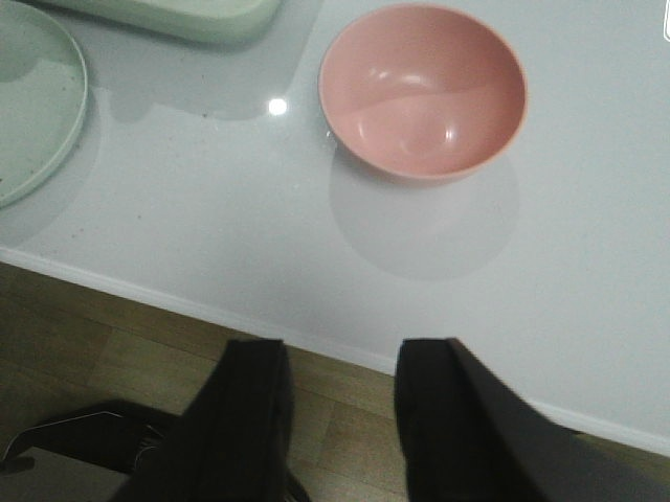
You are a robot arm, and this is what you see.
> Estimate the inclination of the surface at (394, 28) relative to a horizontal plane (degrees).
56
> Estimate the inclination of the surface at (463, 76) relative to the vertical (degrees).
35
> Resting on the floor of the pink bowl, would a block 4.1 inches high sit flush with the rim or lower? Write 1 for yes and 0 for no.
0
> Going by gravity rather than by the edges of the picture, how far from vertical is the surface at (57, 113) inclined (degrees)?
88
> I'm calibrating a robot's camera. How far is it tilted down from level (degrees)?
71
